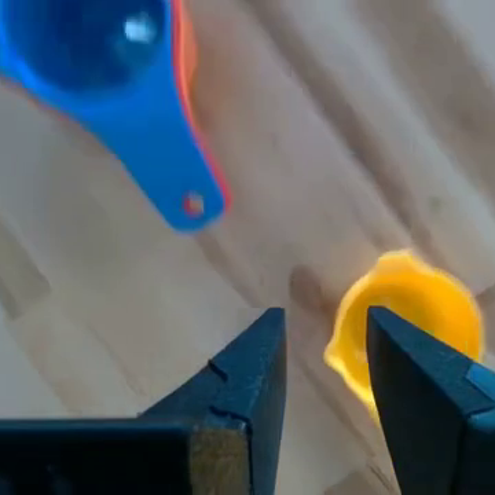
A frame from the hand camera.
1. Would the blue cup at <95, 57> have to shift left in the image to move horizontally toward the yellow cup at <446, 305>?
No
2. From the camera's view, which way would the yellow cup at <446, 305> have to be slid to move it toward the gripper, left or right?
Left
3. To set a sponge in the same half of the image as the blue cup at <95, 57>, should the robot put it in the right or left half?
Left
